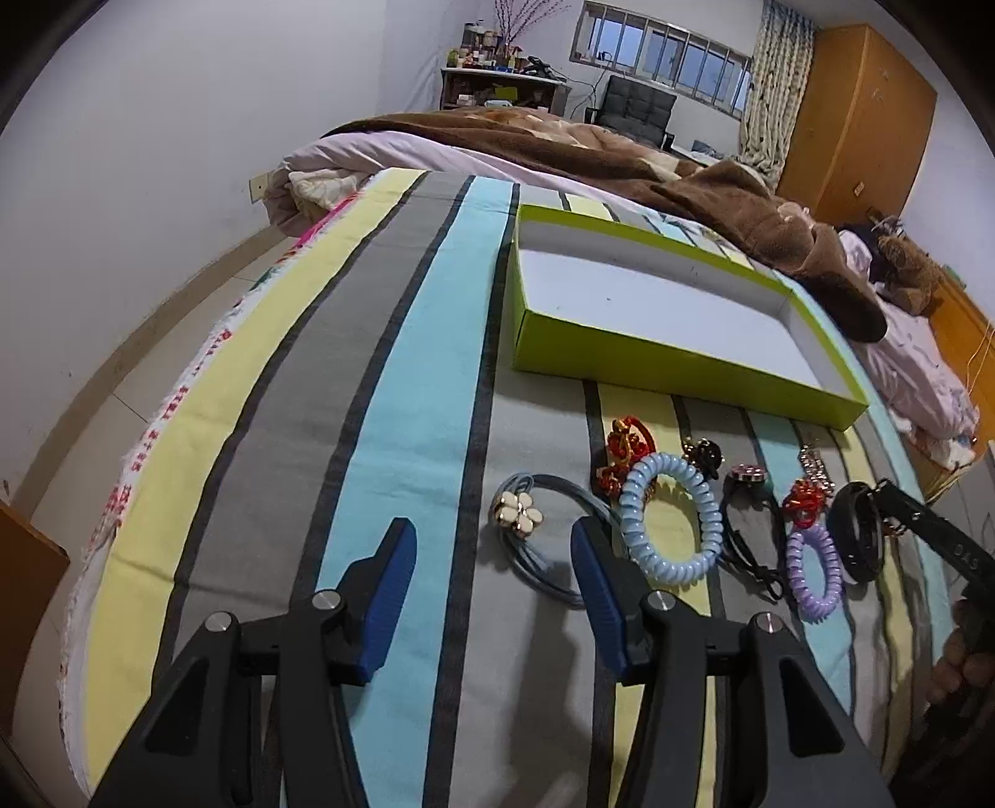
Tell me: the green box or the flower charm located at (516, 514), which is nearer the camera?

The flower charm, it seems.

Let's figure out how wide the flower charm located at (516, 514) is.

Something like 16 millimetres.

